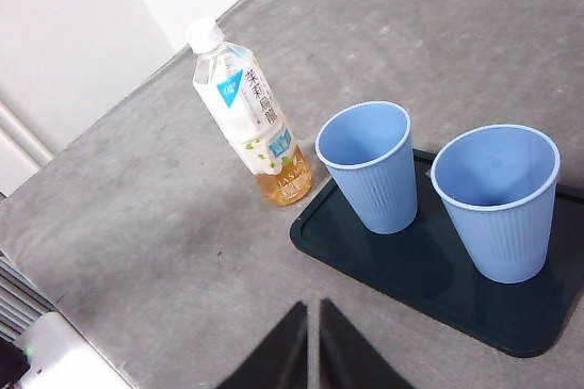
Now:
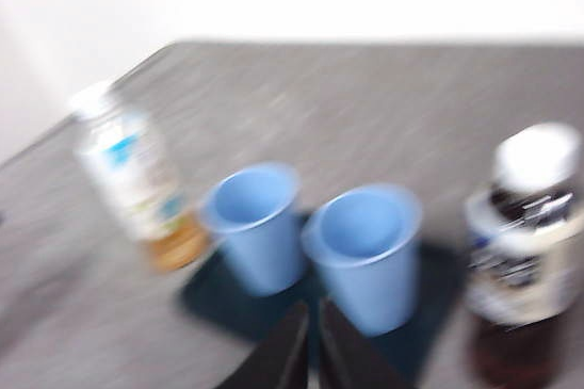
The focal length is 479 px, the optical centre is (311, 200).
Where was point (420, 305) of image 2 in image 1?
[553, 254]
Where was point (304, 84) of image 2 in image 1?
[417, 9]
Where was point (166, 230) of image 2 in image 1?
[278, 166]
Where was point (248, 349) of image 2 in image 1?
[362, 287]
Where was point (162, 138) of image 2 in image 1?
[269, 72]
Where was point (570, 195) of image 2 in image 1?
out of view
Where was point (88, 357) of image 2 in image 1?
[210, 284]
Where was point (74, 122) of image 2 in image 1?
[185, 57]
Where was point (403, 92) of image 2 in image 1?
[535, 13]
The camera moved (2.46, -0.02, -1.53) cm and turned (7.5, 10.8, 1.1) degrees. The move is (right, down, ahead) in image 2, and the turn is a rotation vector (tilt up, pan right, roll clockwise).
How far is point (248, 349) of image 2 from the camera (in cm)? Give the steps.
Match in image 1: (362, 287)
Lens distortion: small
With the camera's turn undone = (362, 287) rotated by (-7.5, -10.8, -1.1) degrees = (274, 353)
Shift in x = 274 - 248 = 26 px
Pixels from centre = 274 - 311 = -37 px
Depth = (focal length * move right - pixels from centre * move ahead) / shift = (479 * 2.46 - (-37) * (-1.53)) / 26 = (1178.34 - 56.61) / 26 = 1121.73 / 26 = 43.1 cm
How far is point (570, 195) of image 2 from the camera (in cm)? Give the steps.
Match in image 1: out of view, so can't triangulate
Depth ≈ 25.5 cm
